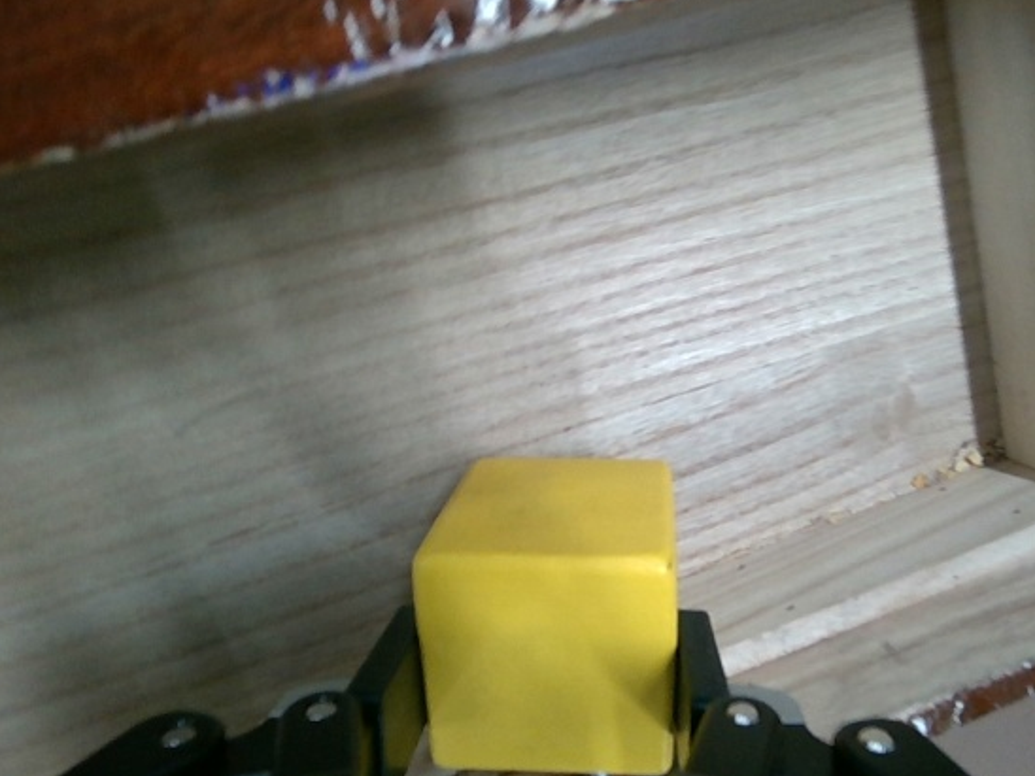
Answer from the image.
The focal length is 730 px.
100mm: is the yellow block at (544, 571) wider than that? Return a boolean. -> False
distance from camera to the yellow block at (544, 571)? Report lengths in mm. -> Approximately 134mm
